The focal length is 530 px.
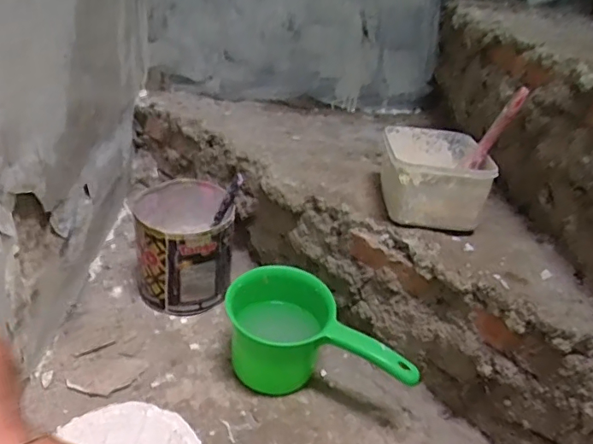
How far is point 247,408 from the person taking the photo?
2.183ft

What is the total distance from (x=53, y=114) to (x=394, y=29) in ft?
2.144

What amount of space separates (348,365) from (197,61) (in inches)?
25.51

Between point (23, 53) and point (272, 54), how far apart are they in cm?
54.9

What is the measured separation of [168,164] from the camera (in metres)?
0.994

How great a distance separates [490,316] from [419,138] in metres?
0.310

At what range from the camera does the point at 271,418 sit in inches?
25.79

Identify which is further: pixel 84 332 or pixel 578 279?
pixel 84 332

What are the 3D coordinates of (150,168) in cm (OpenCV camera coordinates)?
(-28.4, -10.4, 102.5)

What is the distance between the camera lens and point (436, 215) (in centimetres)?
66.0

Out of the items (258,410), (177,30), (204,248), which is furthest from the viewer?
(177,30)

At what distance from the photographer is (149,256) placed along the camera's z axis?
0.741 metres

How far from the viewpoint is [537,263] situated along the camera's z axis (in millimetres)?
635

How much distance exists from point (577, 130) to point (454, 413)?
1.226 ft

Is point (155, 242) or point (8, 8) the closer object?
point (8, 8)

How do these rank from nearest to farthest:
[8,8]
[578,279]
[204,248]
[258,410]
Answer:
[8,8] < [578,279] < [258,410] < [204,248]

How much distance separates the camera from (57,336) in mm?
719

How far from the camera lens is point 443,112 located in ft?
3.429

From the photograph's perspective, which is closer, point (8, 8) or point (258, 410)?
point (8, 8)

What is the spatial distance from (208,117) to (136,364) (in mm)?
449

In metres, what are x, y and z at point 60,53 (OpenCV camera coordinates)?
(-0.290, -0.207, 0.646)

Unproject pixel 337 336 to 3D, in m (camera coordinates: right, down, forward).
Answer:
(0.049, 0.135, 0.620)

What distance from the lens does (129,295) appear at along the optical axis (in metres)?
0.817
